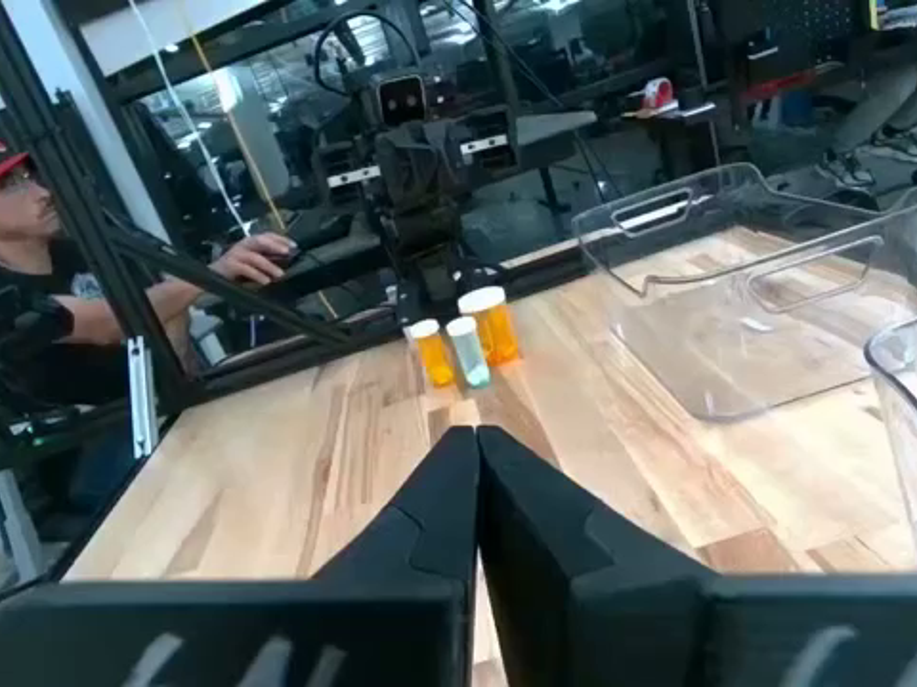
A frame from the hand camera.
- end effector tip to the round white cap located at (459, 327) distance: 44 cm
